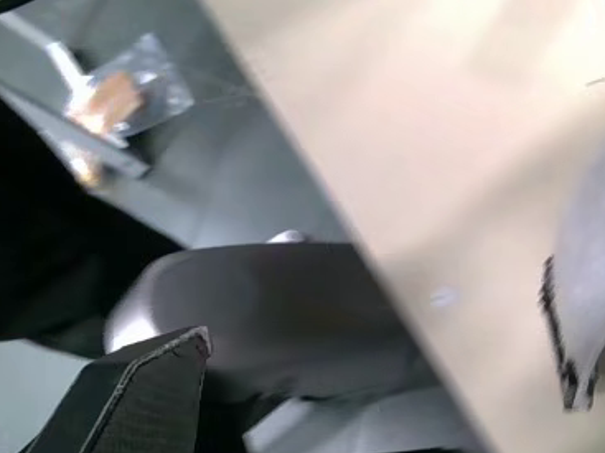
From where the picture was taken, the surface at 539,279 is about 0.126 m away.
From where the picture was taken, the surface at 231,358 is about 0.331 m away.
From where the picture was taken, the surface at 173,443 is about 0.088 m away.
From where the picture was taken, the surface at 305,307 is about 0.365 m away.
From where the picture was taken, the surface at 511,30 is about 0.156 m away.
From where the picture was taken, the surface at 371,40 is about 0.187 m away.
